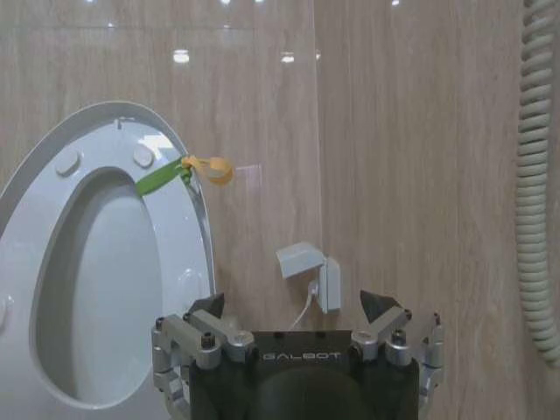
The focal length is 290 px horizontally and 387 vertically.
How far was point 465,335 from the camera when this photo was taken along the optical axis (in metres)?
0.344

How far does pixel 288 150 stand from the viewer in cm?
87.4

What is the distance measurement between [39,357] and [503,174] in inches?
26.84

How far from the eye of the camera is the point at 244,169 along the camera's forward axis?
85.7 centimetres

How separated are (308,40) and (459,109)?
61.9 cm

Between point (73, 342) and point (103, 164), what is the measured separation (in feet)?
0.830

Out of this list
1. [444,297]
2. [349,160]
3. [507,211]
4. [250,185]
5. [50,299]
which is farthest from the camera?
[250,185]

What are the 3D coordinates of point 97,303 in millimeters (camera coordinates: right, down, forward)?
(-352, 124, 534)

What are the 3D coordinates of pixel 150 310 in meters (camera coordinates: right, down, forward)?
(-0.251, 0.134, 0.537)

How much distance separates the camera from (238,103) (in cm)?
84.4

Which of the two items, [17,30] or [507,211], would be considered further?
[17,30]

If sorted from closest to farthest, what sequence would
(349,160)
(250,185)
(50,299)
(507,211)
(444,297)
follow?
(507,211) < (444,297) < (50,299) < (349,160) < (250,185)

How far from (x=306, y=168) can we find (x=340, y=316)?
0.344 m

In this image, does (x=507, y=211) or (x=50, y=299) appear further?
(x=50, y=299)

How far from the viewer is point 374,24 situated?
54.5cm

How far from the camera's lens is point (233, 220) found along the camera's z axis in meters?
0.858

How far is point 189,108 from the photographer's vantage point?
0.823 m

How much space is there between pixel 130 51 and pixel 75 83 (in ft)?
0.532

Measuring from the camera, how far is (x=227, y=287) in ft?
2.814

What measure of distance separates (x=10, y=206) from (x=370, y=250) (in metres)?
0.667

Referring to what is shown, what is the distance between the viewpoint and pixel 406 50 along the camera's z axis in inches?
17.66

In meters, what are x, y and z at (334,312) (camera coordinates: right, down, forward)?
(0.144, 0.205, 0.803)

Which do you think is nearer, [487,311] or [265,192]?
[487,311]
